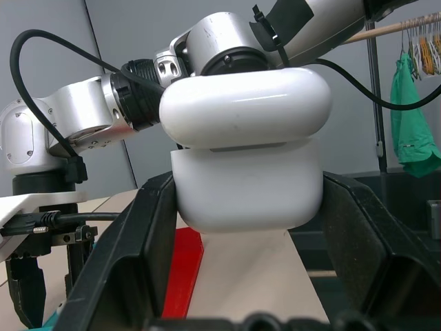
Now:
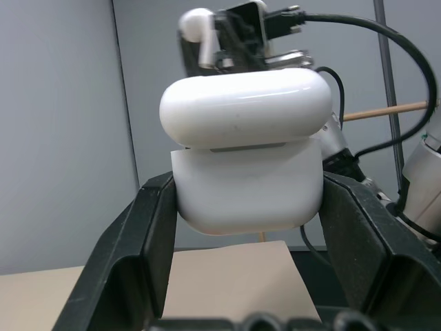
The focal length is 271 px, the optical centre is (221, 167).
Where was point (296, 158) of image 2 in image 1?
moved
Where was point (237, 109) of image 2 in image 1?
moved
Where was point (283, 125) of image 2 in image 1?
on the gripper
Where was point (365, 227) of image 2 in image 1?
on the gripper
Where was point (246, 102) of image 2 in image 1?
moved
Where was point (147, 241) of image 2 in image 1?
on the gripper
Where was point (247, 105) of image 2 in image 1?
moved
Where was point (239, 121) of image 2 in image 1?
moved
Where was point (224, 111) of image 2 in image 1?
moved
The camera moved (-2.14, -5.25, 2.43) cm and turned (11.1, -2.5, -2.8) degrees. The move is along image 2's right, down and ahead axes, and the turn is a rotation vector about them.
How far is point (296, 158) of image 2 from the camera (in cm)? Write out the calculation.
In image 1: it moved, so can't triangulate
Depth ~ 8.6 cm
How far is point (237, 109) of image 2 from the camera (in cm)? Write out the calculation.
In image 1: it moved, so can't triangulate
Depth ~ 7.4 cm
